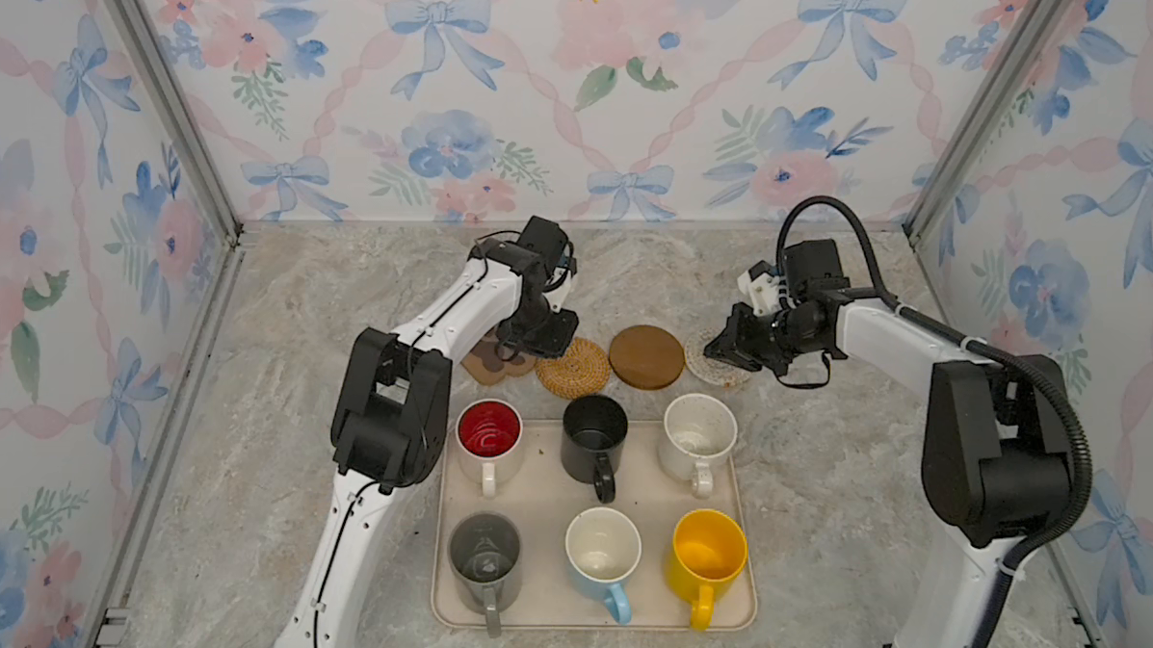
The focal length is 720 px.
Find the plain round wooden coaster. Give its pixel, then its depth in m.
(644, 357), 1.059 m
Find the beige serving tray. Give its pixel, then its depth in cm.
(540, 501), 92.4 cm
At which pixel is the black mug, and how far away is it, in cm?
(593, 433), 96.3 cm
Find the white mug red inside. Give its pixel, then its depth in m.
(488, 434), 0.953 m
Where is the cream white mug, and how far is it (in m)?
(700, 434), 0.961 m
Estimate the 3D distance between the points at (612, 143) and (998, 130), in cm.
56.8
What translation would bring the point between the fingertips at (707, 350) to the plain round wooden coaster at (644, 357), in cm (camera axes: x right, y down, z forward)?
-7.8, 1.4, 5.9
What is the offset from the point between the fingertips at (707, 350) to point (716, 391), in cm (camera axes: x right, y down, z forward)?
1.9, 6.0, 2.7
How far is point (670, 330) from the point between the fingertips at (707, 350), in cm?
10.5
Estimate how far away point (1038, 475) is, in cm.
53.7
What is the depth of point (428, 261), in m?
1.182
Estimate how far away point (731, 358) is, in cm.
92.2
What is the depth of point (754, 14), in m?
0.982
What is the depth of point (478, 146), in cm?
114.5
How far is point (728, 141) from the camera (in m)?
1.139
